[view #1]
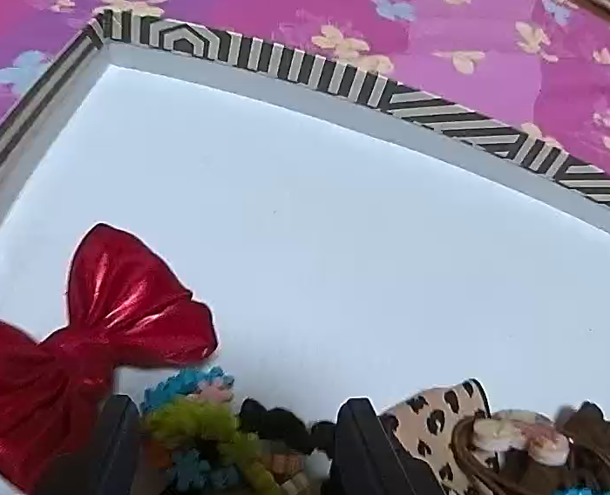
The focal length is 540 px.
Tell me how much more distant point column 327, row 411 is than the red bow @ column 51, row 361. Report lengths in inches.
1.5
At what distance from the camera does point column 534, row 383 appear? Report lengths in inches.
8.3
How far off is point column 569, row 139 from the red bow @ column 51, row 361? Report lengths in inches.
13.3
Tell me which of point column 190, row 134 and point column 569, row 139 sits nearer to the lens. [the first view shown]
point column 190, row 134
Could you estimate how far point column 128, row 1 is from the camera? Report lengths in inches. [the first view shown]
12.2
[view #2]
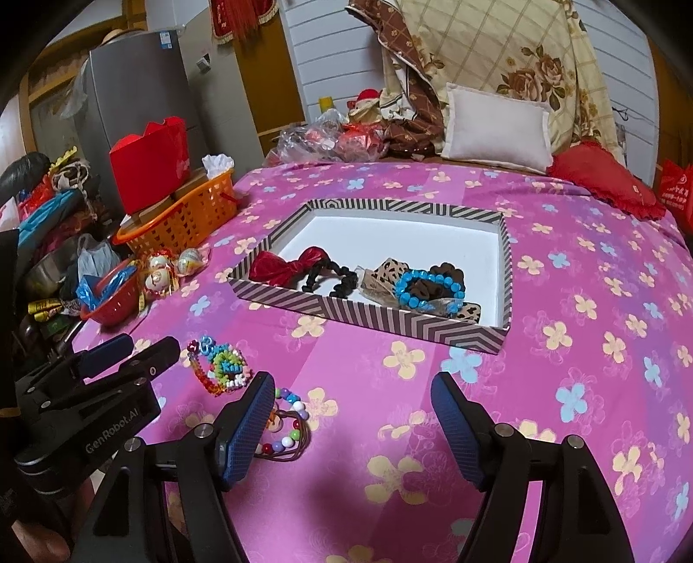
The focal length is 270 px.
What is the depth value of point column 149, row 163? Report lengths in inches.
14.2
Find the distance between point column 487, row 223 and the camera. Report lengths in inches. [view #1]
10.1
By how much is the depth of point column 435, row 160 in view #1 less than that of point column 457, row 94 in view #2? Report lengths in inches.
17.5
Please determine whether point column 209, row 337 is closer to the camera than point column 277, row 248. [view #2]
yes
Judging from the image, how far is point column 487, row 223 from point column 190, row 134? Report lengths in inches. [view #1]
5.9
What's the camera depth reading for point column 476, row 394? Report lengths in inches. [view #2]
7.7
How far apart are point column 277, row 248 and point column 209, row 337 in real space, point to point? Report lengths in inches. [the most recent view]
7.0
